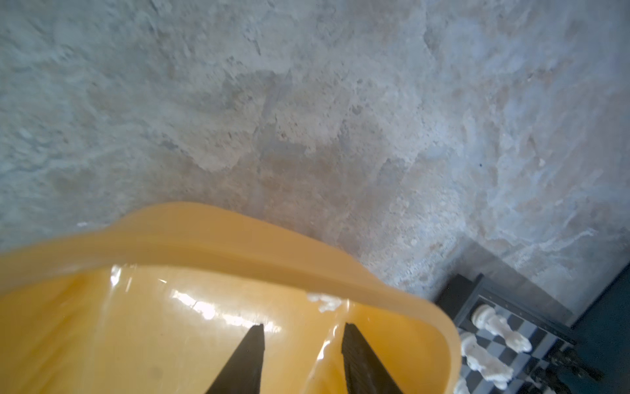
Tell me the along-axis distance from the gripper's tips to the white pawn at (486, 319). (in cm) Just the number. 4.7
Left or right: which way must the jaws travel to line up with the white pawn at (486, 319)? right
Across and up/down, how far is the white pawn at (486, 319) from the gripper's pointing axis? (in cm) 13.5 to the right; 5.0 down
